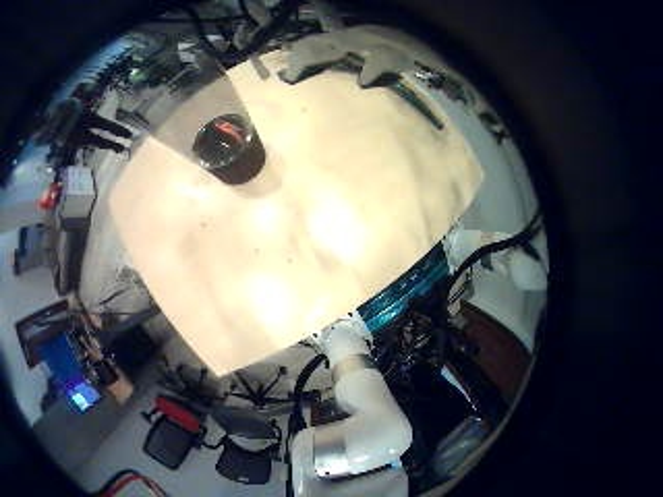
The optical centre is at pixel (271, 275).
Between the surface at 237,226 and the surface at 195,406, the one more in the foreground is the surface at 237,226.
Along the camera's viewing axis, the surface at 212,377 is 5 ft out.
In camera coordinates, the surface at 336,247 has a depth of 1 ft.
The camera is separated from the surface at 183,390 by 5 ft.
The camera is separated from the surface at 189,398 by 4 ft.
